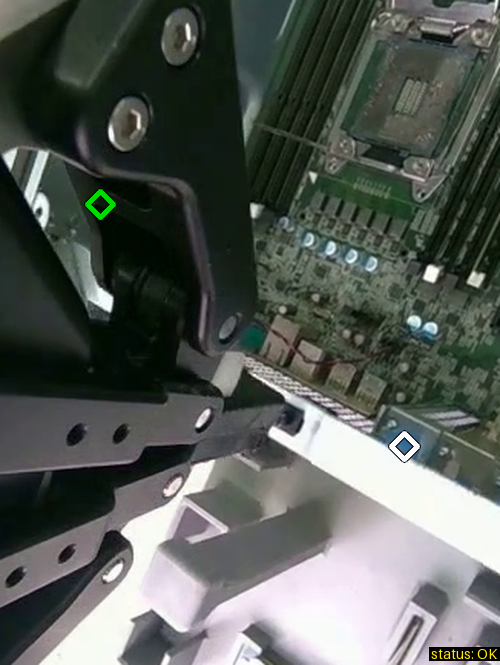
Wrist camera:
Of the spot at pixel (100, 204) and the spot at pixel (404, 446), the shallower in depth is the spot at pixel (100, 204).
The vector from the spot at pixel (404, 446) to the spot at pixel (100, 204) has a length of 149mm.
